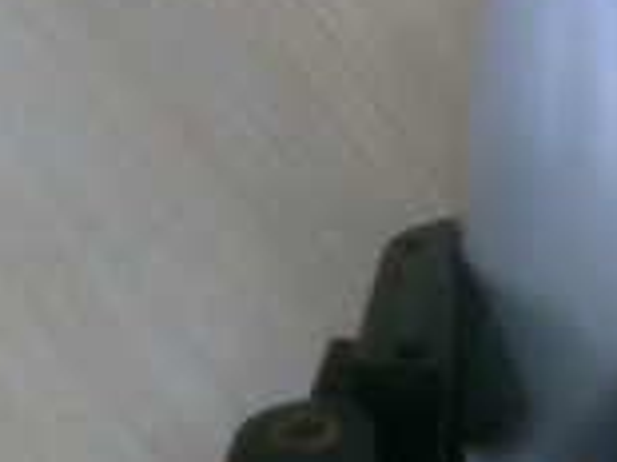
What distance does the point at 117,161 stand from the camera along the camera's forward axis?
12.9 centimetres

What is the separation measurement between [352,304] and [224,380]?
0.89 inches

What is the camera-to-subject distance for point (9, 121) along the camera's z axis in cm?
13.1

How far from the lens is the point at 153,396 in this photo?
0.136m

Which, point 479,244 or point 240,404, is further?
point 240,404

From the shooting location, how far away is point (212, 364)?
0.436 ft

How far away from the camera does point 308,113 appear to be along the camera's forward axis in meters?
0.122

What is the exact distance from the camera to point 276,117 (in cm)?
12.3

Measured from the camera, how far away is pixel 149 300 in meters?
0.133

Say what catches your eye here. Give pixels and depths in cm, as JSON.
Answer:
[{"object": "electric toothbrush", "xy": [579, 153], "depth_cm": 7.9}]

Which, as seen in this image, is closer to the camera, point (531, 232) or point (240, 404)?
point (531, 232)

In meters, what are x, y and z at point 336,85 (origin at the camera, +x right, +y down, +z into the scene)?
(0.004, -0.020, 0.120)

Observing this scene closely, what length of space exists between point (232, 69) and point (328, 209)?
0.076 feet

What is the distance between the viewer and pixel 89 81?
128mm

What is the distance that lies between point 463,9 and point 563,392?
0.056 m

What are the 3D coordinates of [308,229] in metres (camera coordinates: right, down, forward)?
(0.001, 0.000, 0.125)

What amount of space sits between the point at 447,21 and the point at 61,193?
0.060 meters
